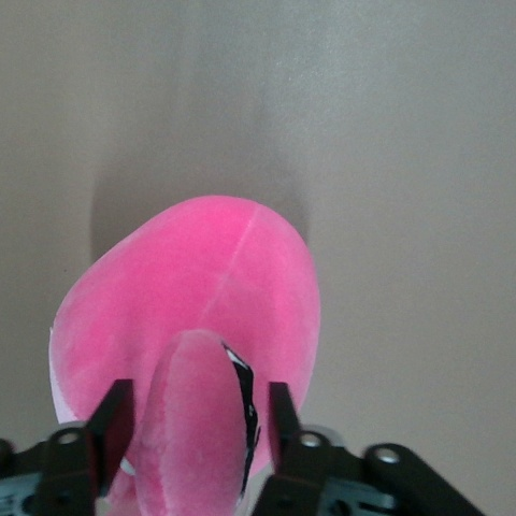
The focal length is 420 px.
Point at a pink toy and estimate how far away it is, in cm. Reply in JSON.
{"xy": [215, 271], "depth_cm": 16.8}
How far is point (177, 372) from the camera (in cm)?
11.6
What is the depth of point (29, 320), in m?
0.30
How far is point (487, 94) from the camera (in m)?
0.24
